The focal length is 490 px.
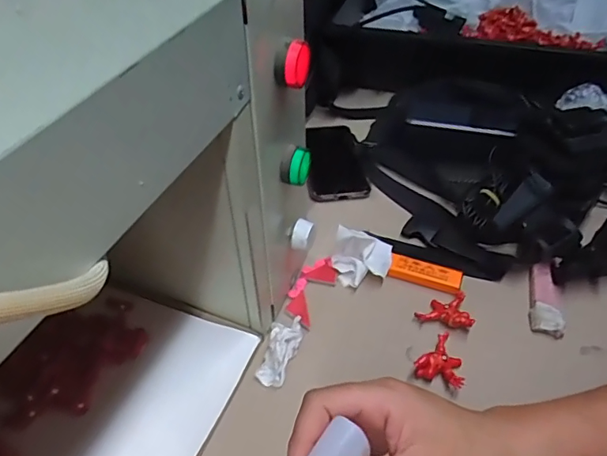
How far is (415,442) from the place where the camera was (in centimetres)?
24.7

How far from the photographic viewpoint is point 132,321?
40.8 cm

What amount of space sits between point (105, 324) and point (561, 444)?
0.34 metres

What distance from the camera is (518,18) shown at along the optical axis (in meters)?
0.75

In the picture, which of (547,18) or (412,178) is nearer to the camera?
(412,178)

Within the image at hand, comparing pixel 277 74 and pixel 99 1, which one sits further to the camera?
pixel 277 74

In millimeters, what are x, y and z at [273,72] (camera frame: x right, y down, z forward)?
(-19, -95, 298)

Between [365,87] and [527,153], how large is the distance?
0.858ft

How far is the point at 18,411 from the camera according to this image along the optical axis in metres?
0.35

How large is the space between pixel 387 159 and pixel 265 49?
1.040 feet

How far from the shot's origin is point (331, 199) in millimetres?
539

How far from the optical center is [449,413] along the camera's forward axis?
25.8cm

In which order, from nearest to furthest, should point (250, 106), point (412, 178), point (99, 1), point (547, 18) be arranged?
point (99, 1) < point (250, 106) < point (412, 178) < point (547, 18)

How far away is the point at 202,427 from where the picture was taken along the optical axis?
1.175 ft

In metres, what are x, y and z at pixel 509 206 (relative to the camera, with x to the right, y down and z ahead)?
(0.203, -0.021, 0.477)

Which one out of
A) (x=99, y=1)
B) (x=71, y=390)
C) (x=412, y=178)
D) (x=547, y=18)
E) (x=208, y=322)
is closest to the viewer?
(x=99, y=1)

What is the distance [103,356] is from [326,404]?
0.690 ft

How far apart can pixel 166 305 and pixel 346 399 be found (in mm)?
220

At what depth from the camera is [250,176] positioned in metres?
0.31

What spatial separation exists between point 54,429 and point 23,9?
0.27 m

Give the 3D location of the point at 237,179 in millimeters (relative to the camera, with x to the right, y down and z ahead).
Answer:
(-40, -30, 299)

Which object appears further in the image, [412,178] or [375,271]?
[412,178]

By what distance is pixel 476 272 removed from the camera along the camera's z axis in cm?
45.8
